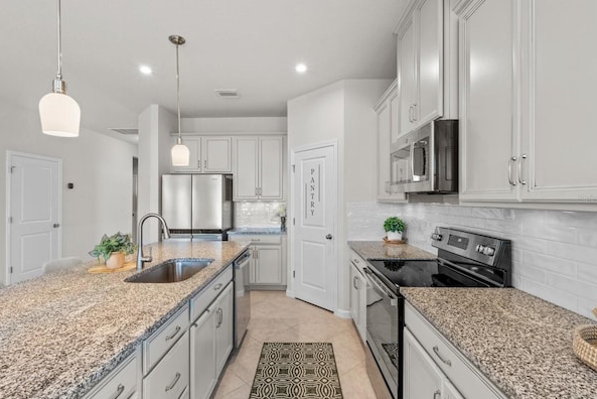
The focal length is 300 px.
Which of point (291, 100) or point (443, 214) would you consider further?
point (291, 100)

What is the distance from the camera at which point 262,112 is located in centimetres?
465

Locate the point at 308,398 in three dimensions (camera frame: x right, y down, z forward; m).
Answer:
(0.07, 1.36, 2.03)

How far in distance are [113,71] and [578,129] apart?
381 centimetres

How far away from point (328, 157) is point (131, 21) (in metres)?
2.27

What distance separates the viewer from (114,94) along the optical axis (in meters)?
3.84

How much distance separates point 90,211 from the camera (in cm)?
577

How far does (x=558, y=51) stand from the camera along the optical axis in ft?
3.15

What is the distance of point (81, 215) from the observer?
217 inches

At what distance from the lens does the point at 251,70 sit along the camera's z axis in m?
3.18

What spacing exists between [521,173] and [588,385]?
0.68 metres

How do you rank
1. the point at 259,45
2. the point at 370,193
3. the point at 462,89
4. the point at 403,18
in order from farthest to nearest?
1. the point at 370,193
2. the point at 259,45
3. the point at 403,18
4. the point at 462,89

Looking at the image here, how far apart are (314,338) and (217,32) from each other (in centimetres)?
289

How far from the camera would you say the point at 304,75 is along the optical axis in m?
3.31

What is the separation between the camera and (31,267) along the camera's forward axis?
4471 mm

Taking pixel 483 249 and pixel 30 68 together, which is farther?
pixel 30 68

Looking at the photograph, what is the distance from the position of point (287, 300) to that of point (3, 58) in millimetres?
4005

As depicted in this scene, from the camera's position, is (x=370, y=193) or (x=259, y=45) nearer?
(x=259, y=45)

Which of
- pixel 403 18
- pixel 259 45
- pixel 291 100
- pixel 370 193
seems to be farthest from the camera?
pixel 291 100

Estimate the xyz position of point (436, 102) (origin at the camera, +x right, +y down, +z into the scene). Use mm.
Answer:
(780, -550, 1691)

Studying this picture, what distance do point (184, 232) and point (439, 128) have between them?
3685mm

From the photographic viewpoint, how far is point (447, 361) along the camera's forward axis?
109cm

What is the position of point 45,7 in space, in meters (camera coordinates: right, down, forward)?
(-1.82, -1.38, 2.11)
